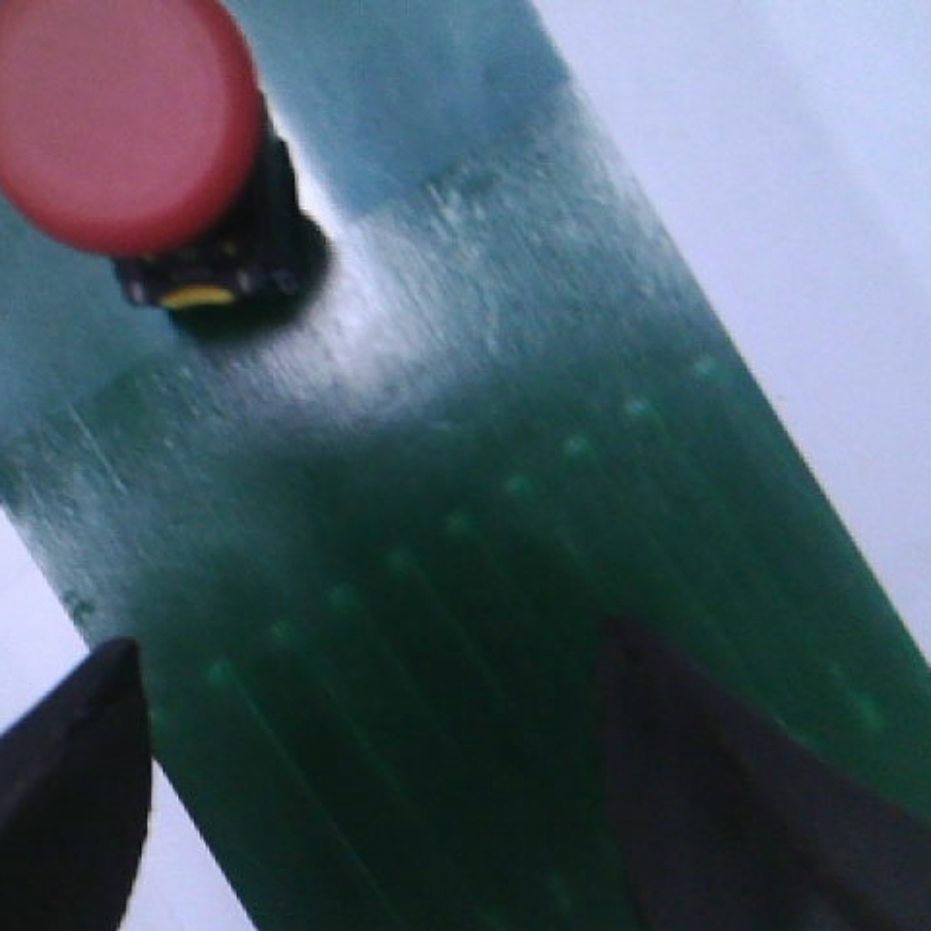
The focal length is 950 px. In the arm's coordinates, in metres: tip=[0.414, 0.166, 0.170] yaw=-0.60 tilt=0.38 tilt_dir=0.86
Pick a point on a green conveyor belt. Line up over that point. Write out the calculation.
Green conveyor belt: pixel (365, 513)
Going straight down, the gripper lands at: (366, 606)
Offset right in the image ~ 0.001 m
Offset up in the image ~ 0.019 m
Image right, in the arm's axes = (cos(yaw), sin(yaw)) = (cos(-0.60), sin(-0.60)) = (0.825, -0.565)
Image up, in the arm's axes = (-sin(yaw), cos(yaw)) = (0.565, 0.825)
Move = offset right * image right + offset up * image up = 0.001 * (0.825, -0.565) + 0.019 * (0.565, 0.825) = (0.012, 0.015) m
Target = tip + move = (0.414, 0.166) + (0.012, 0.015) = (0.426, 0.181) m
Distance to move = sqrt(0.012**2 + 0.015**2) = 0.019 m
Lined up before moving (within 0.02 m)? 0.019 < 0.02, so yes
